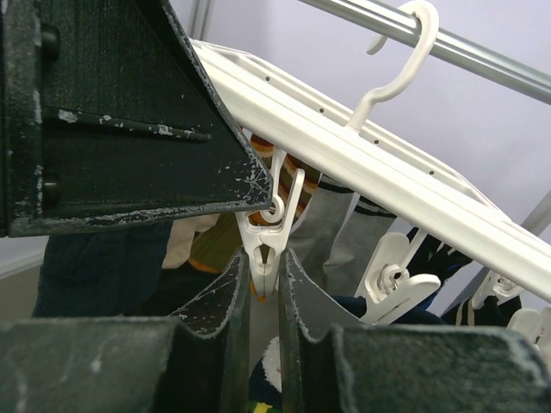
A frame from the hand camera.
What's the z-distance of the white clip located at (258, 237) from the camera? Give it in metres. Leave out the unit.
0.137
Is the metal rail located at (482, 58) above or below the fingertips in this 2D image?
above
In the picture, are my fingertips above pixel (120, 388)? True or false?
true
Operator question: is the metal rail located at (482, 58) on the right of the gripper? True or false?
true
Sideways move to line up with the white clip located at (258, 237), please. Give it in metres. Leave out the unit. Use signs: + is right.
-0.003
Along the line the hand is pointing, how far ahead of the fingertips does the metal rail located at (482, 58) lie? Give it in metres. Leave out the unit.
0.184
